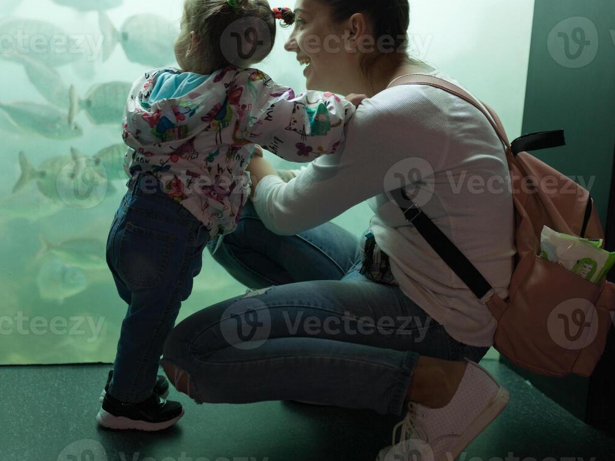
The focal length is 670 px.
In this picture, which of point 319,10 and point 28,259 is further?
point 28,259

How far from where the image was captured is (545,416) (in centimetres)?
188

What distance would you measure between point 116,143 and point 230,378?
1.04 meters

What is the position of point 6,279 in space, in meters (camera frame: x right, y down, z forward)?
(-0.96, 0.16, 2.13)

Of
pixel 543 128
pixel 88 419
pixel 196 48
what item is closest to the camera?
pixel 196 48

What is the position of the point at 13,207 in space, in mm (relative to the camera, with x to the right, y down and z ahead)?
(-932, -72, 2104)

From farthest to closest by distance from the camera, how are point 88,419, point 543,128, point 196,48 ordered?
point 543,128, point 88,419, point 196,48

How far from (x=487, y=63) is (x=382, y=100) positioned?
1.13 meters

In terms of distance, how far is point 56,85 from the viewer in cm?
208

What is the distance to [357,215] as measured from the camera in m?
2.44

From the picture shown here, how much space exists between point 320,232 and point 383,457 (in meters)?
0.59

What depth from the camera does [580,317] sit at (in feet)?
4.69

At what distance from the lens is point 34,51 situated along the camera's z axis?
6.70 ft

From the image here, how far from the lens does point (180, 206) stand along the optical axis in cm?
148

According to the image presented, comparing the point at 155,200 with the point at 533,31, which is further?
the point at 533,31

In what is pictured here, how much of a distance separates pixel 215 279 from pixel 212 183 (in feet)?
3.17

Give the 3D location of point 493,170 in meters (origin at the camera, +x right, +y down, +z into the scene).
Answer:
(0.38, -0.12, 1.38)

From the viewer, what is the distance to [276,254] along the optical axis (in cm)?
178

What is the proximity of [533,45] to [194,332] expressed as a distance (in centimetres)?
139

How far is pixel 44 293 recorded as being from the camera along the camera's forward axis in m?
2.18

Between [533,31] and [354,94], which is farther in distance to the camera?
[533,31]

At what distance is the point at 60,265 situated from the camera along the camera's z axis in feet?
7.17

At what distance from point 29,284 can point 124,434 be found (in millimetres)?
774
